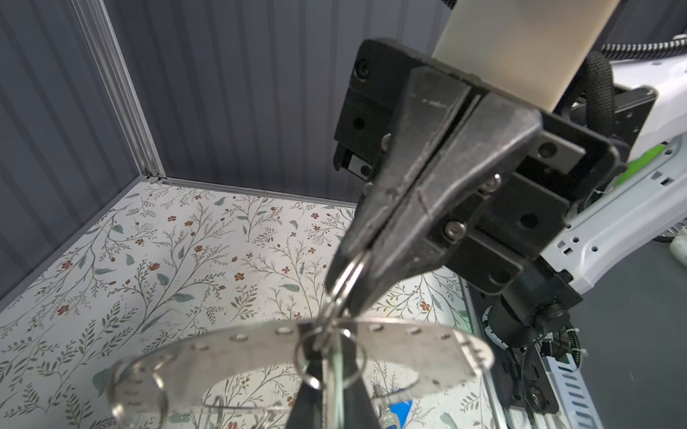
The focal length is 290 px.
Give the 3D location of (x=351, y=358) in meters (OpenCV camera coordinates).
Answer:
(0.002, 0.036, 0.079)

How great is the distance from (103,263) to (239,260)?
0.760 feet

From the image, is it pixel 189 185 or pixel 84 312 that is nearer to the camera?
pixel 84 312

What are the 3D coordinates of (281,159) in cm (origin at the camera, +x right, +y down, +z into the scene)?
(-14.8, -12.2, 66.7)

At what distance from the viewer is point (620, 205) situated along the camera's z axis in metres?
0.322

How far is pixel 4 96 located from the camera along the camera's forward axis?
1.324 ft

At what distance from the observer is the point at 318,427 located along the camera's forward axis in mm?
67

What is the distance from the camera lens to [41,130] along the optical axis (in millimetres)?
460

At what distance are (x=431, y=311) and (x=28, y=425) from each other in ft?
1.739

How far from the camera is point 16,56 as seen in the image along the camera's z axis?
0.411 meters

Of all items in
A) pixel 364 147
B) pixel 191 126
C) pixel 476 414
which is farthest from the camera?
pixel 191 126

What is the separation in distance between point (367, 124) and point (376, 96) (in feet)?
0.049

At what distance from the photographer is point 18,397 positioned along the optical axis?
333mm

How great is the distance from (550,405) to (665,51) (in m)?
0.374

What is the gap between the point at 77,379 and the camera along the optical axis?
35.3 cm

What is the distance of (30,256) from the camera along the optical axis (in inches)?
18.55
